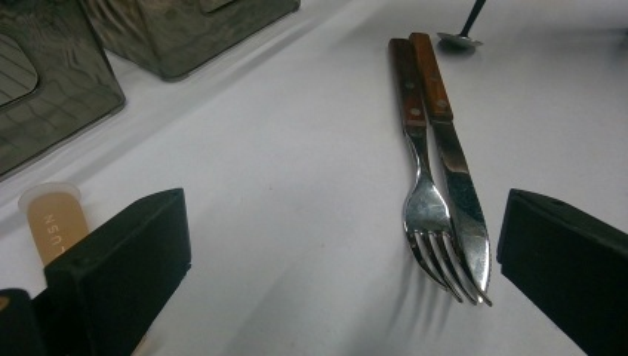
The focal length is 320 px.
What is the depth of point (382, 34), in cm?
26.9
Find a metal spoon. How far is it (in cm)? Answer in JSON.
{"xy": [461, 40], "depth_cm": 24.6}
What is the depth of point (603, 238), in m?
0.061
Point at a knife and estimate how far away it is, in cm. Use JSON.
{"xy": [465, 209], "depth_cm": 15.3}
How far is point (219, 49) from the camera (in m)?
0.229
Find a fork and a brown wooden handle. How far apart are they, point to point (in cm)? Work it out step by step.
Fork: at (425, 211), depth ≈ 15.5 cm
Brown wooden handle: at (400, 46), depth ≈ 23.6 cm
Difference in the image plane ≈ 11.3 cm
Depth difference = 23.6 − 15.5 = 8.1 cm
Distance = √(difference in the image plane² + depth difference²) = √(11.3² + 8.1²) = 13.9 cm
